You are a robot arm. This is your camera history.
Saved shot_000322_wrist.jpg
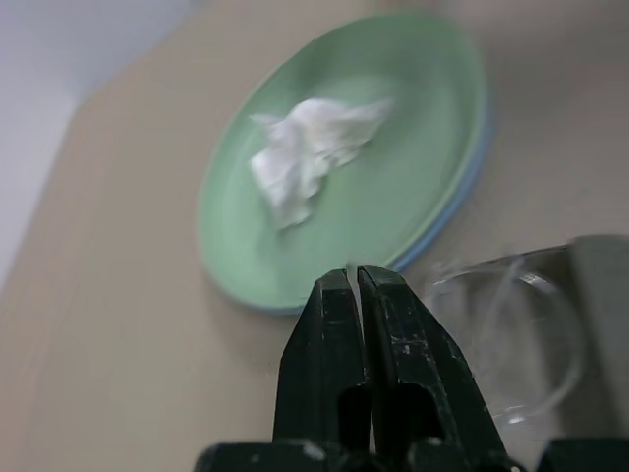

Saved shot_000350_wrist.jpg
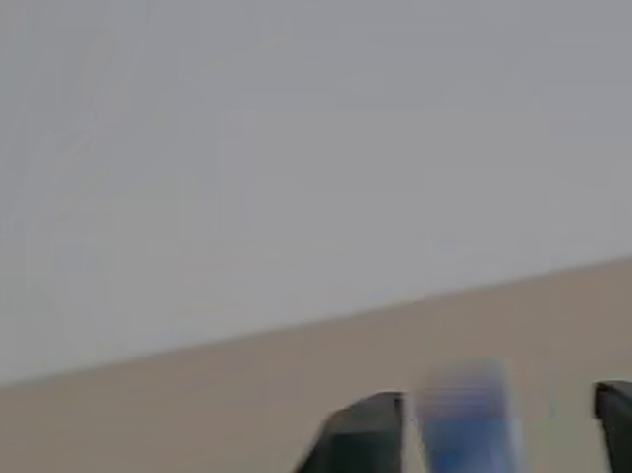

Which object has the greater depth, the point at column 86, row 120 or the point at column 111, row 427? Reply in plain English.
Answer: For the point at column 86, row 120 versus the point at column 111, row 427, the deeper object is the point at column 86, row 120.
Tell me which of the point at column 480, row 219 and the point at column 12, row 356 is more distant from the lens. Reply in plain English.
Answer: Of the two, the point at column 480, row 219 and the point at column 12, row 356, the farther is the point at column 480, row 219.
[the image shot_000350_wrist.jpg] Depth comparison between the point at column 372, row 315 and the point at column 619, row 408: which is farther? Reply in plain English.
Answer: Of the pair the point at column 372, row 315 and the point at column 619, row 408, the one farther out is the point at column 372, row 315.
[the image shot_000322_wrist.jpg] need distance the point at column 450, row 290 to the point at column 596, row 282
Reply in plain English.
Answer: The distance of the point at column 450, row 290 from the point at column 596, row 282 is about 2.2 inches.
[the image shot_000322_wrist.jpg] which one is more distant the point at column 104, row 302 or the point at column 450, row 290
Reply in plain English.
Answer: Of the pair the point at column 104, row 302 and the point at column 450, row 290, the one farther out is the point at column 104, row 302.
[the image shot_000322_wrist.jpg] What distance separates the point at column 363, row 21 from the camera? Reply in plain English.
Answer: Along the camera's viewing axis, the point at column 363, row 21 is 10.0 inches out.
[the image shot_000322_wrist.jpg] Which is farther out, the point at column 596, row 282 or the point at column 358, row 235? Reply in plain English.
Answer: Of the point at column 596, row 282 and the point at column 358, row 235, the one sitting further away is the point at column 358, row 235.
